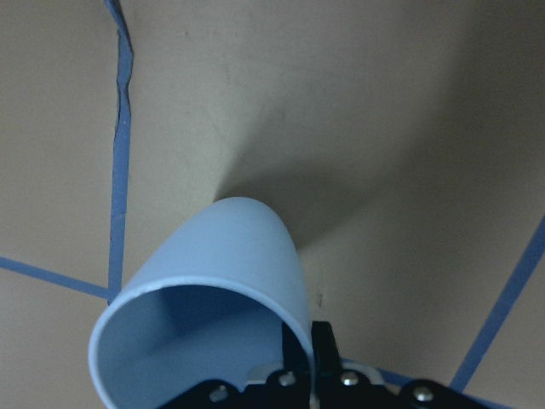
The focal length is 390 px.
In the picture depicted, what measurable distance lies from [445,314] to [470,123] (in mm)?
116

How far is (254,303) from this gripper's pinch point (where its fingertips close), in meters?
0.061

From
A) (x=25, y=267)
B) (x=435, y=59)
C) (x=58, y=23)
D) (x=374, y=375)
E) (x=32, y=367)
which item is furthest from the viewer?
(x=32, y=367)

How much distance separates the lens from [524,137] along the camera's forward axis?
195 millimetres

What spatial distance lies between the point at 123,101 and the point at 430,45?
0.535ft

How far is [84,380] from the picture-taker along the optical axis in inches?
12.45

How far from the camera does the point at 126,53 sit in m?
0.211

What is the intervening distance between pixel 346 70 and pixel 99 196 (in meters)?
0.167

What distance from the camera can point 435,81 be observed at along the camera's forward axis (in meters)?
0.191

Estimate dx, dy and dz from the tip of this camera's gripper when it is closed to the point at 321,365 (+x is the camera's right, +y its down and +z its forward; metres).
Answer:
(0.002, -0.007, -0.036)

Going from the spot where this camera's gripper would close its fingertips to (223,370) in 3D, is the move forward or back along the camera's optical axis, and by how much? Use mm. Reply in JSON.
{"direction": "forward", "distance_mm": 20}

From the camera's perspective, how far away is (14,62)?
224 millimetres

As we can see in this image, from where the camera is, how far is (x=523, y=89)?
186 millimetres

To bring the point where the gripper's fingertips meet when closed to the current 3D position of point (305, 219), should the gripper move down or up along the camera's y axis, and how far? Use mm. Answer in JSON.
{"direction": "up", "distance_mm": 50}

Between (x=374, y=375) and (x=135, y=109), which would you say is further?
(x=135, y=109)

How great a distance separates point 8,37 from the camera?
21.8cm

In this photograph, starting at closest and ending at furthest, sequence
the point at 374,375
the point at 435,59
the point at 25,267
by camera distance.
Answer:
the point at 374,375, the point at 435,59, the point at 25,267

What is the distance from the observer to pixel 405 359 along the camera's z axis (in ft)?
0.844

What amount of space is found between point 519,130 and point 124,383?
0.211m

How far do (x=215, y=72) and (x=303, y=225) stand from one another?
0.098 meters

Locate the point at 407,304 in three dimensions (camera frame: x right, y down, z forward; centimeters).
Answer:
(8.1, 6.0, 24.2)

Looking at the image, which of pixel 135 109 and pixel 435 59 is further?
pixel 135 109

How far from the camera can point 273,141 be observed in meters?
0.217

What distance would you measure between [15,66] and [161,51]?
9.0 centimetres

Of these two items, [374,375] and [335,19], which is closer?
[374,375]

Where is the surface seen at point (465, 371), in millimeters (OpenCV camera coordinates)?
(122, 106, 253)

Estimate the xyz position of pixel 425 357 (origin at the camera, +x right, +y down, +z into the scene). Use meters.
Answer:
(0.097, 0.097, 0.254)
